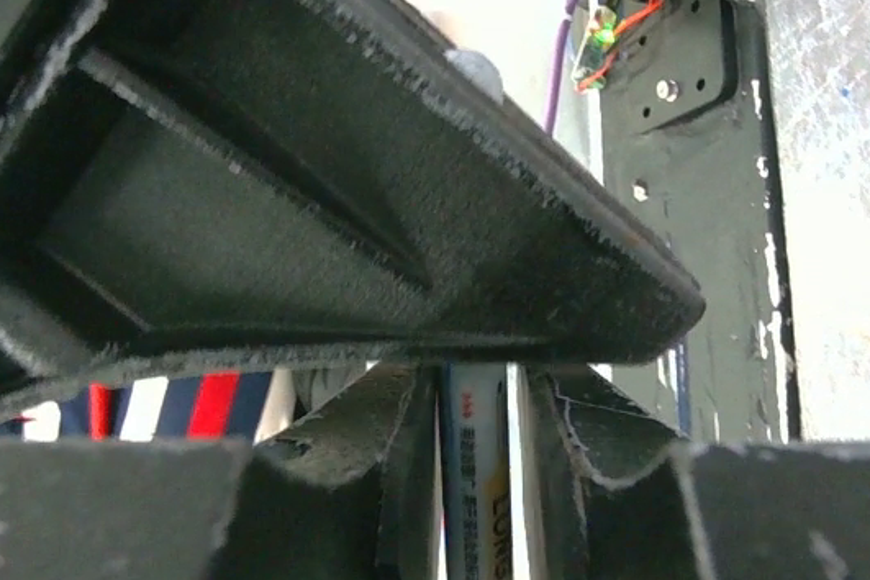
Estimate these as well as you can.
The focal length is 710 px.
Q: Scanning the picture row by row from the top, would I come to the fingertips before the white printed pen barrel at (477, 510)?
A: Yep.
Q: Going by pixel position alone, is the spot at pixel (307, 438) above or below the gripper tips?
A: Below.
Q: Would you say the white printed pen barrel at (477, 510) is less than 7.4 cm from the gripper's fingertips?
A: Yep.
